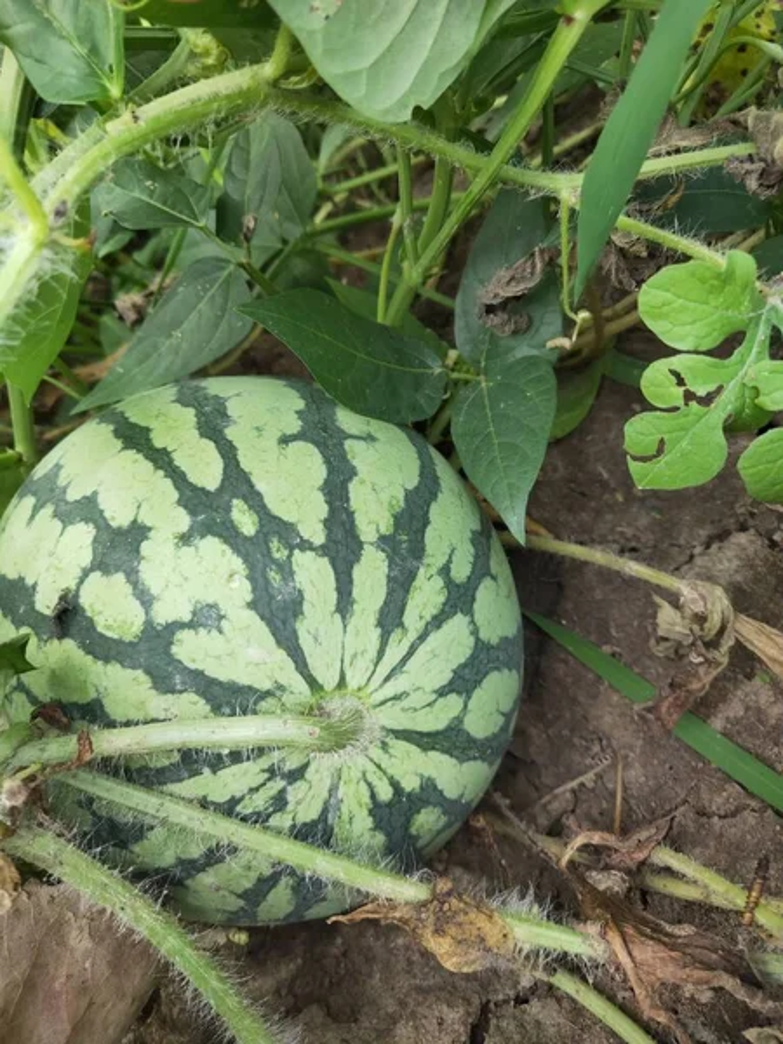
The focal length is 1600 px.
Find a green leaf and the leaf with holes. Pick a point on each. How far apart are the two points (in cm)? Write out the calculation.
Green leaf: pixel (355, 355), depth ≈ 64.0 cm
Leaf with holes: pixel (696, 374), depth ≈ 54.7 cm
Offset across the image ≈ 12.0 cm
Depth offset = 64.0 − 54.7 = 9.3 cm
Total distance = √(offset across the image² + depth offset²) = √(12.0² + 9.3²) = 15.2 cm
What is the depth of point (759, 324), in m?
0.550
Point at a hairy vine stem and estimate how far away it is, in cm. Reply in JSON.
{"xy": [314, 858], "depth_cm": 56.5}
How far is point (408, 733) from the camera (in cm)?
60.9
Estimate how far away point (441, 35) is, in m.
0.526
